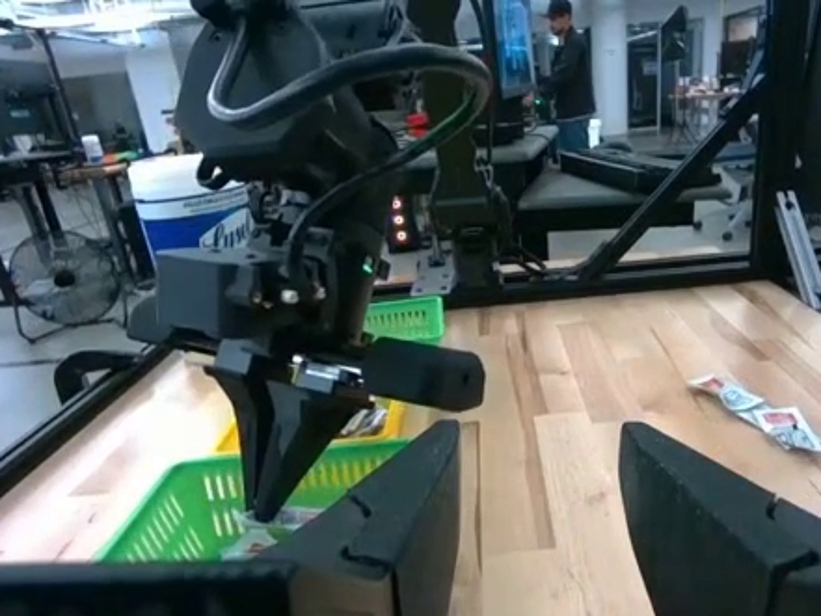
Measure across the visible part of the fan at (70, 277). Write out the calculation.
Actual span: about 53.9 cm
Endpoints: (15, 289), (115, 269)
Apparent span = sqrt((115 - 15)^2 + (289 - 269)^2) = 102 px
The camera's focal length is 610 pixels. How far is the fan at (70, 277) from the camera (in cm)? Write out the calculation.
Distance = focal length * actual span / apparent span = 610 * 53.9 / 102 = 322.3 cm
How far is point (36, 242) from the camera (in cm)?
330.9
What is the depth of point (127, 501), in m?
0.464
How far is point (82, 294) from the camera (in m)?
3.370
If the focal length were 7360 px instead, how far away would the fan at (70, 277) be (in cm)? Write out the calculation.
Distance = focal length * actual span / apparent span = 7360 * 53.9 / 102 = 3889.3 cm
